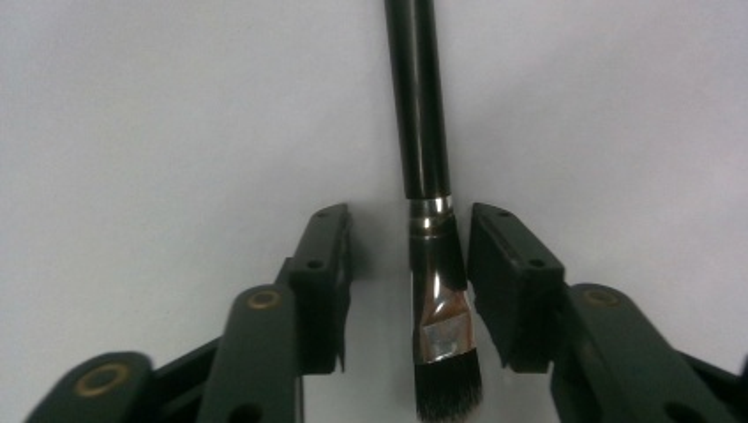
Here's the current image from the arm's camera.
**Question:** Looking at the picture, what's the actual width of the silver ferrule at pixel x=443, y=314 in centimeters?
**Answer:** 1.2 centimetres

**Question:** how long is the thing, the silver ferrule at pixel x=443, y=314
[A] 3.7 centimetres
[B] 1.7 centimetres
**Answer:** A

**Question:** Can you tell how far the makeup brush is from the camera?
[A] 8.9 centimetres
[B] 41.3 centimetres
[C] 19.2 centimetres
[D] 4.1 centimetres
**Answer:** A

